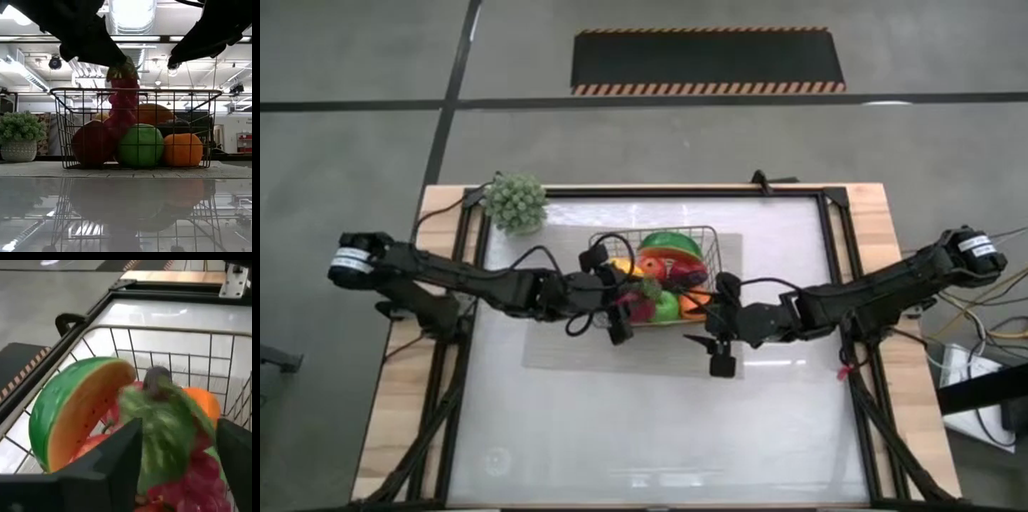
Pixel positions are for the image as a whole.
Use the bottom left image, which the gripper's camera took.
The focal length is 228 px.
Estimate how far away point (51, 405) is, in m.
0.20
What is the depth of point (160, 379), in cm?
12.9
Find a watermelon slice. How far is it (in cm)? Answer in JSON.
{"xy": [77, 414], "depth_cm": 21.2}
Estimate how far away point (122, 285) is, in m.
0.61
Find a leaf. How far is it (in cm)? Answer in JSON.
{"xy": [165, 431], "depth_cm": 12.4}
